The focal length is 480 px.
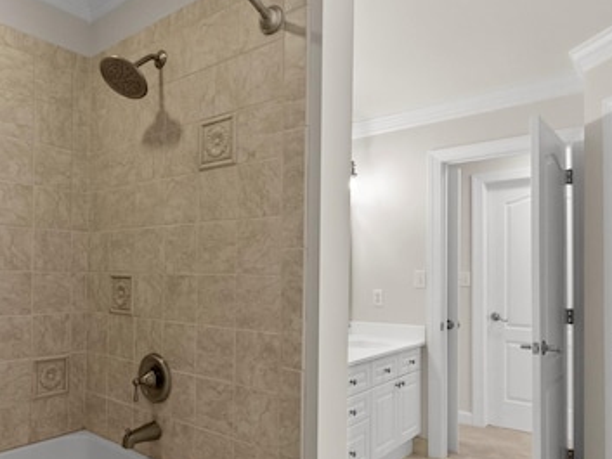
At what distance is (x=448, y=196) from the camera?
3734mm

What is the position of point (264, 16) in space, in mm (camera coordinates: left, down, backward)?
(125, -564, -1311)

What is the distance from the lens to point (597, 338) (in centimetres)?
282

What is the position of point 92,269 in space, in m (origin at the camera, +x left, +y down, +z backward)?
(0.87, 0.16, -1.79)

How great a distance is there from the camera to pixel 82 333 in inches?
69.6

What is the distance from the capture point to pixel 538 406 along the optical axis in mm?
2584

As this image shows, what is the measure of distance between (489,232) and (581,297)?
67.8 inches

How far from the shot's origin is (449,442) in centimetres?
371

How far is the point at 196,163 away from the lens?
151 centimetres

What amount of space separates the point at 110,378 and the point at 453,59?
8.21 feet

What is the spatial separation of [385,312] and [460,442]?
1239 millimetres

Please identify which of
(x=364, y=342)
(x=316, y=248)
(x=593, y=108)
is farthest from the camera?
(x=364, y=342)

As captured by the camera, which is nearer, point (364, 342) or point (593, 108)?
point (593, 108)

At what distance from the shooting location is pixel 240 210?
1.40m

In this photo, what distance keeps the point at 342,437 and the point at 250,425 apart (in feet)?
0.84

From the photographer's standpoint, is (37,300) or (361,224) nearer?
(37,300)

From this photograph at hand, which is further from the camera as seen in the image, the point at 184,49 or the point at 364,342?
the point at 364,342

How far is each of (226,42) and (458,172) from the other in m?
2.72

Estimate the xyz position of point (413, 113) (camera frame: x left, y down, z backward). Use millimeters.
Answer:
(-726, -832, -3780)

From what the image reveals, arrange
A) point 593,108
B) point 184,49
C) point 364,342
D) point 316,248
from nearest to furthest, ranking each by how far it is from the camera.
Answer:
point 316,248 < point 184,49 < point 593,108 < point 364,342

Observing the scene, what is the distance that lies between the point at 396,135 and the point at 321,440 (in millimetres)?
2985

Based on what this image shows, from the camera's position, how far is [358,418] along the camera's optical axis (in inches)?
110

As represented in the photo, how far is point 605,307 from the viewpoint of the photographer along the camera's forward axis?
2745 millimetres
